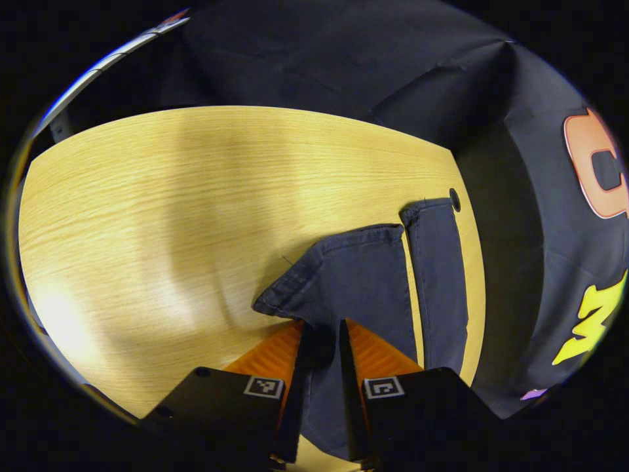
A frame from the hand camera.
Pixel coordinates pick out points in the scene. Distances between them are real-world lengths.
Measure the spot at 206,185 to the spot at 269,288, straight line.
About 3.9 inches
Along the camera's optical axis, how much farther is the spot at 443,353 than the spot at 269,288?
About 4.7 inches
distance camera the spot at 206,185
About 5.5 inches
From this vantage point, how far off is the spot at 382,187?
About 9.7 inches
